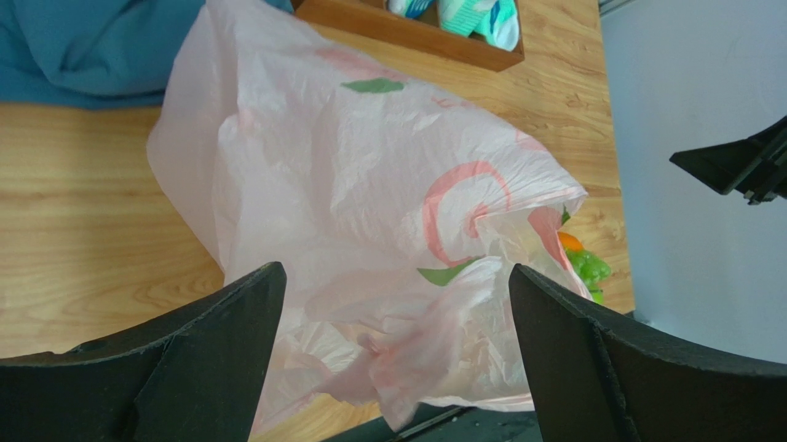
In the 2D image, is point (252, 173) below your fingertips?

no

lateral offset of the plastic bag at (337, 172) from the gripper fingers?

34 mm to the left

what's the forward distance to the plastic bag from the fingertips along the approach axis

80 mm

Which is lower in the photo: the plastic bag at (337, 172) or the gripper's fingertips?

the gripper's fingertips

